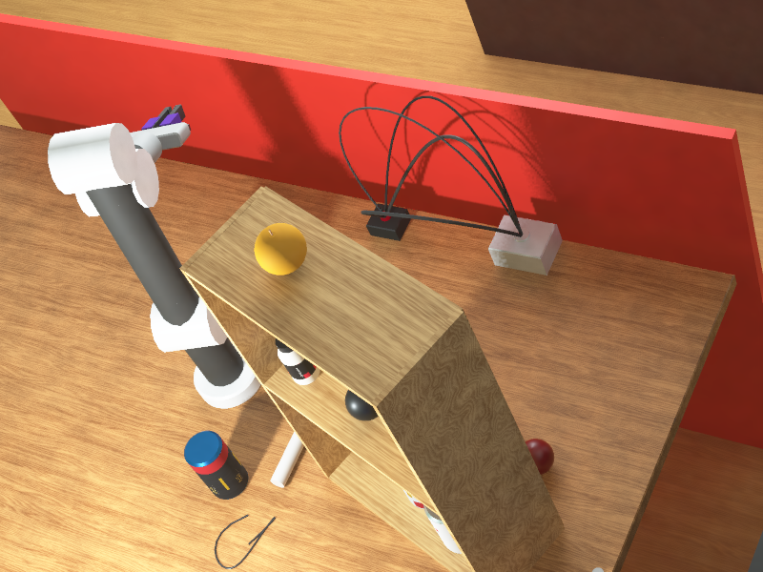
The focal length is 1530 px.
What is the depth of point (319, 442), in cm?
240.0
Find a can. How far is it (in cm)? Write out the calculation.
Pixel: (216, 464)
Endpoints: (200, 477), (231, 452)
Apparent size = sqrt((231 - 200)^2 + (477 - 452)^2) = 40 px
Real size ≈ 6.3 cm
Distance from the camera = focal length * real size / apparent size = 1530 * 6.3 / 40 = 241.0 cm
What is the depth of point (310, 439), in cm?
238.0
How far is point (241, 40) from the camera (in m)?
4.240
